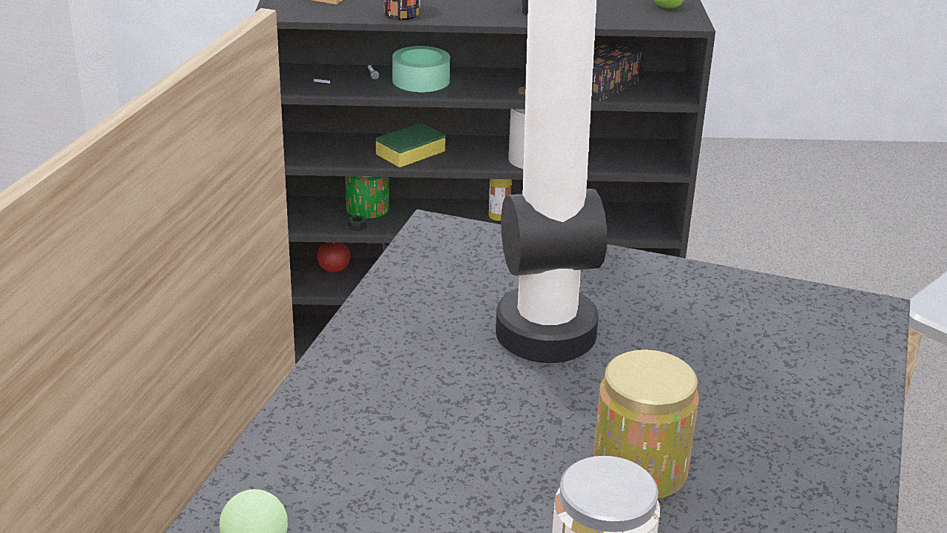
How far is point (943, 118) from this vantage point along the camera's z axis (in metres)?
3.58

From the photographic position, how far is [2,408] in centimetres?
115.9

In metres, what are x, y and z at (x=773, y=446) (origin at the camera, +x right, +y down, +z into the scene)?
(0.288, 0.172, 1.224)

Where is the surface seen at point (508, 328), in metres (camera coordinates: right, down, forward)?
(0.037, 0.064, 1.329)

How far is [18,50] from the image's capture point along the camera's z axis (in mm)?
2623

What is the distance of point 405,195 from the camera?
2.60 m

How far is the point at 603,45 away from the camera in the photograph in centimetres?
239.9

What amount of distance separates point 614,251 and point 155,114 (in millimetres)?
560

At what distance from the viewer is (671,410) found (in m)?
1.10

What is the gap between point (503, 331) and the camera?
133.9 centimetres

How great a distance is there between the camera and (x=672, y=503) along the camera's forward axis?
1150 millimetres

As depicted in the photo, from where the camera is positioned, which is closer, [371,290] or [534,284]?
[534,284]

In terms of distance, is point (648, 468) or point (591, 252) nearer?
point (648, 468)

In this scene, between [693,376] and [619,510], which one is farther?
[693,376]

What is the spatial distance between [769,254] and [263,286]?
1.70 metres

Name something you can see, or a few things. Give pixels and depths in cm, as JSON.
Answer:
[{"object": "jar", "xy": [649, 415], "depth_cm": 110.1}]

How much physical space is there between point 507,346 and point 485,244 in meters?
0.23

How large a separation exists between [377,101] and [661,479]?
4.331 feet
